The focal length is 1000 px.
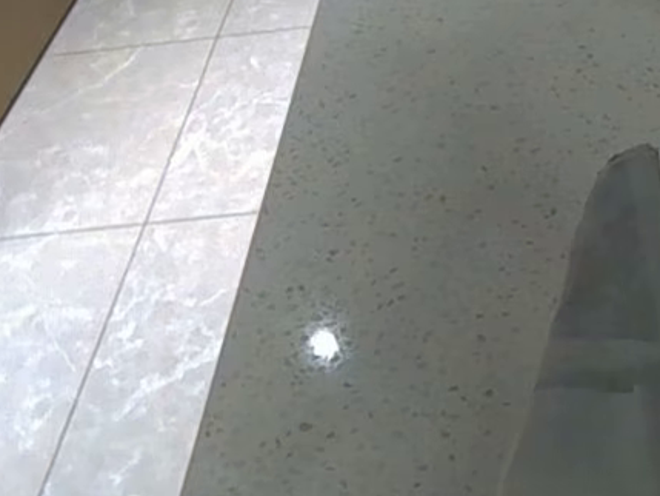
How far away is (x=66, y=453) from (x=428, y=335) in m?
1.243

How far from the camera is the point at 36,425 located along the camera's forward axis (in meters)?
1.573

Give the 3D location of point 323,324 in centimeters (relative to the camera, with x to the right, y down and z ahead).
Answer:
(-0.1, 2.8, 38.1)

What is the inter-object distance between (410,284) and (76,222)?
160.3cm

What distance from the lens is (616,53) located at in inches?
18.64

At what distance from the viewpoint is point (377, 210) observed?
0.422 m

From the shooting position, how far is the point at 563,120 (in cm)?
44.2

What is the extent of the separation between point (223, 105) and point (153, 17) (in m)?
0.487

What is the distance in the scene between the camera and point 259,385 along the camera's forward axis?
1.212 feet

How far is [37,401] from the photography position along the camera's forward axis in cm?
160.9

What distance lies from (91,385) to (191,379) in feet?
0.485

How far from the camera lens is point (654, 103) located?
1.438ft

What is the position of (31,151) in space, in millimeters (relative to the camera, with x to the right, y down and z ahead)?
(-553, -185, 2136)

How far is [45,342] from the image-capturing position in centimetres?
169.7

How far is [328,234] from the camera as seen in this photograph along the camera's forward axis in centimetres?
41.7

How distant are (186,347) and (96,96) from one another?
825mm

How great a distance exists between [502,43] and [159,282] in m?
1.312

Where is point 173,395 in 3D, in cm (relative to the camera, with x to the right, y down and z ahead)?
(-21.5, 21.3, 156.0)
